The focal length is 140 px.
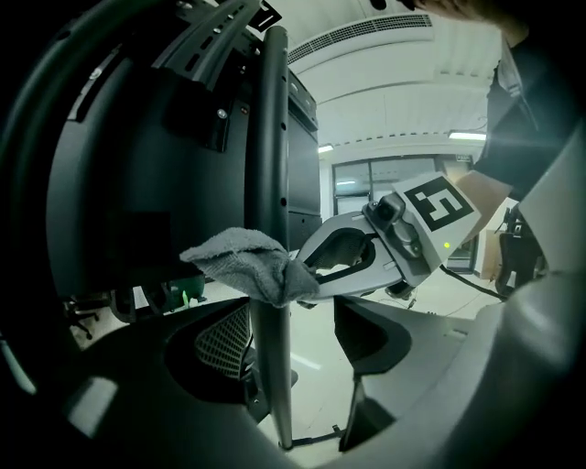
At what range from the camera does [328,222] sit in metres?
0.163

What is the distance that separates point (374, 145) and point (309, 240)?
3694mm

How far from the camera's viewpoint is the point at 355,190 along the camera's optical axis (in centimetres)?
327.7

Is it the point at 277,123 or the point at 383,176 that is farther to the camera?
the point at 383,176

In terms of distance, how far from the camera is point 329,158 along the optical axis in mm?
3406

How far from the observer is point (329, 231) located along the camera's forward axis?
15.5 cm

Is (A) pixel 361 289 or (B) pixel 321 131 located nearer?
(A) pixel 361 289

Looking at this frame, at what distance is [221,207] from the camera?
0.189 metres

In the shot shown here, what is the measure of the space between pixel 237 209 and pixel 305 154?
0.355 metres

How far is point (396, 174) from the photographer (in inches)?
107.93

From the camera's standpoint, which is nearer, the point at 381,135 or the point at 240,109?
the point at 240,109

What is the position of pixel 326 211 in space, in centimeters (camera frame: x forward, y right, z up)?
(352.9, 88.8, 51.6)

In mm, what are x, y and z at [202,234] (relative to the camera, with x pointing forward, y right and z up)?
(167, -120, -4)

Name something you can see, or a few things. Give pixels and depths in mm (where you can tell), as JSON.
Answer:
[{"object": "TV stand", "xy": [271, 137], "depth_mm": 136}, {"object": "white ribbed ceiling", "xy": [385, 81]}]

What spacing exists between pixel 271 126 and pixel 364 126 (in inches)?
124.37

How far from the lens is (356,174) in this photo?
127.16 inches

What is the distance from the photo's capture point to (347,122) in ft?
6.897

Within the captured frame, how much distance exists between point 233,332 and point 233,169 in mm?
218
